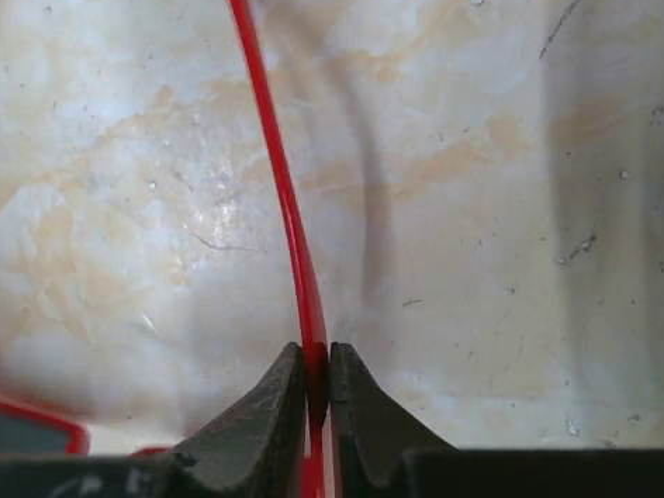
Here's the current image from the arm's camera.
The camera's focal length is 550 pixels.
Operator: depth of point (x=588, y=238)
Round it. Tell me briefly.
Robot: The photo places point (x=588, y=238) at a depth of 14 centimetres.
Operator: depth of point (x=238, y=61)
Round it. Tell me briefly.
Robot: The photo places point (x=238, y=61) at a depth of 15 centimetres.
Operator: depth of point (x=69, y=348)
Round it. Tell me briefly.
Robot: The photo places point (x=69, y=348) at a depth of 19 centimetres.
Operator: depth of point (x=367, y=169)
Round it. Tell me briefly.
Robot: The photo places point (x=367, y=169) at a depth of 15 centimetres.
